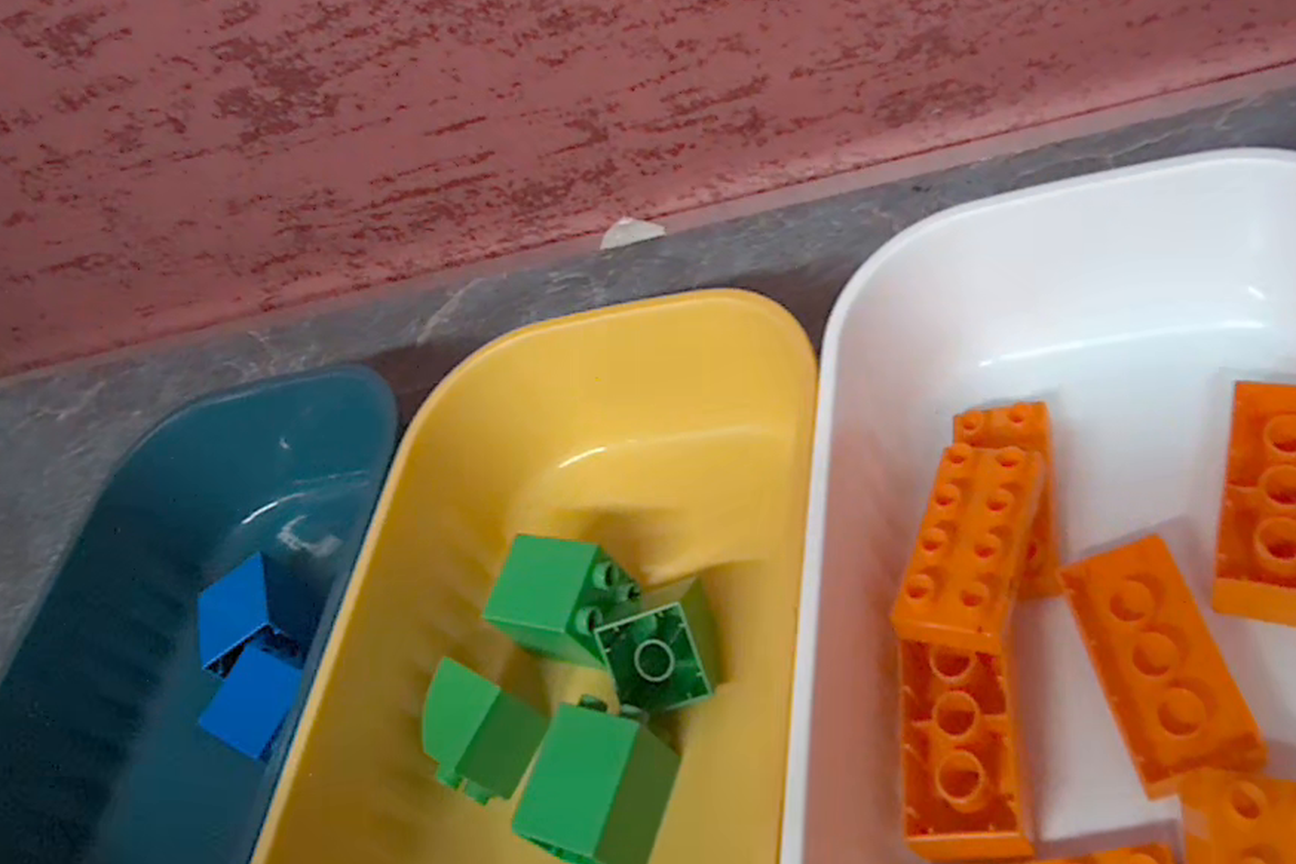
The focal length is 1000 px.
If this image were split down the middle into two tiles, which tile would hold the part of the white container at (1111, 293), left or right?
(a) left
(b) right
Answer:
b
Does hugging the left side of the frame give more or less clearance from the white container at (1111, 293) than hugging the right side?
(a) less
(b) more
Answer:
b
